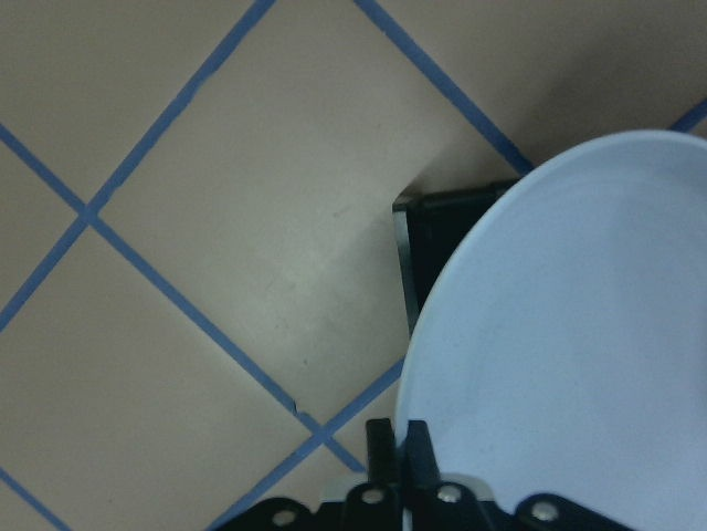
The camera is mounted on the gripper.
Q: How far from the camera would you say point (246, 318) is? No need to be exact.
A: Close to 15 in.
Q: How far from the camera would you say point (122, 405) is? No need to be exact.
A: Close to 16 in.
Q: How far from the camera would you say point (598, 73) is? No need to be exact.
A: Close to 12 in.
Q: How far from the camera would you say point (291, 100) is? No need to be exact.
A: Close to 13 in.
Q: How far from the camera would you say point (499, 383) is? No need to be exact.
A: Close to 8 in.
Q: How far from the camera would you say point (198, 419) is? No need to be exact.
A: Close to 15 in.
